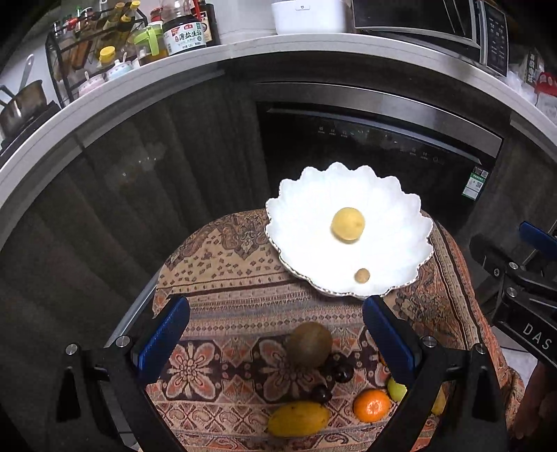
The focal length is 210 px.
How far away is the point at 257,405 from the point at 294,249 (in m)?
0.246

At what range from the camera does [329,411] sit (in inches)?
8.01

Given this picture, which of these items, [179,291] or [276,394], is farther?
[179,291]

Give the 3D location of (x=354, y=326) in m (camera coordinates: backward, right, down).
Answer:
(-0.278, 0.116, 0.132)

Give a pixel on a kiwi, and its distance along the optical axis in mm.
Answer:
(308, 344), 232 mm

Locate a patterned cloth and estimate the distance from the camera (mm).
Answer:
(243, 278), 351 mm

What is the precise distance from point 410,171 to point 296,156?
297 millimetres

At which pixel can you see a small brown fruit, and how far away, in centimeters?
(362,276), 29.2 centimeters

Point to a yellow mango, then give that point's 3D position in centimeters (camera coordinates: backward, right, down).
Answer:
[298, 418], at (-18.1, 2.7, 21.1)

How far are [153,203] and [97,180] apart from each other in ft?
0.443

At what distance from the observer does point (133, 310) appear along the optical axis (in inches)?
15.09

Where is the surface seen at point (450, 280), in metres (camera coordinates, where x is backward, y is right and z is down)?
(-0.286, 0.318, 0.081)

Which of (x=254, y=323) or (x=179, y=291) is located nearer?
(x=254, y=323)

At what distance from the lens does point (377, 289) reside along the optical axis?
27.1 centimetres

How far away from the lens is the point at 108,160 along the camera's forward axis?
25.4 cm

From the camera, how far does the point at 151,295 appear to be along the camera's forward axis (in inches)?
16.50

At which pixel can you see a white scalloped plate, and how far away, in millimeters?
[390,223], 362 millimeters

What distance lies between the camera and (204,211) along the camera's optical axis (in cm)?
52.0

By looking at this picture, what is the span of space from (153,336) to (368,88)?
0.482 m

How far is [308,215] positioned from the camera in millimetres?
393

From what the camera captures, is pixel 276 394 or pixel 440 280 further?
pixel 440 280

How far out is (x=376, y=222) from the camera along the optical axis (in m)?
0.376

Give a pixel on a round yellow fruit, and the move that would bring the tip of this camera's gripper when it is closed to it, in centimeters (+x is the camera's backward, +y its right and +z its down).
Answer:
(347, 224), offset (-20.6, 11.8, -5.5)
